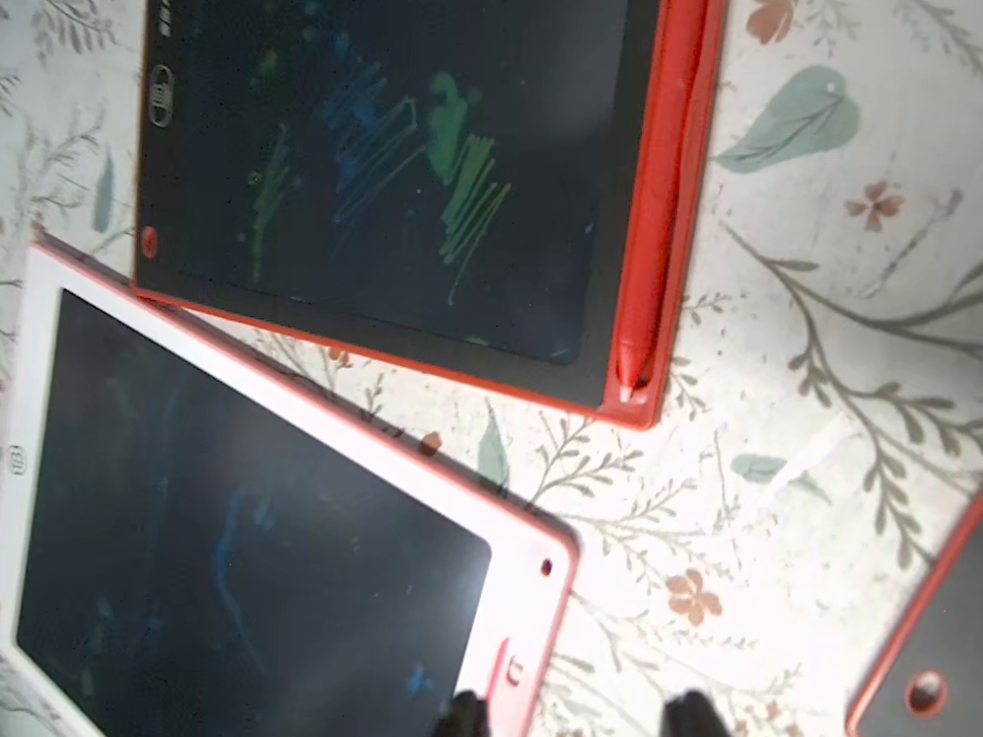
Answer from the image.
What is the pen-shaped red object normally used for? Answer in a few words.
Writing or drawing on the tablet
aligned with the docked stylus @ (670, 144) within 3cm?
no
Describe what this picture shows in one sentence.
Two dark-screened drawing tablets, one with a red frame and one with a white and pink frame, lie on a floral-patterned surface, with part of another dark, red-edged object at the right.
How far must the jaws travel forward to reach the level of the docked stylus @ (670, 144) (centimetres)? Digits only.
11.1
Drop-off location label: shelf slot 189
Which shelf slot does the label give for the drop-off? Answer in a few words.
Slot 189
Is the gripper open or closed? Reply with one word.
Open
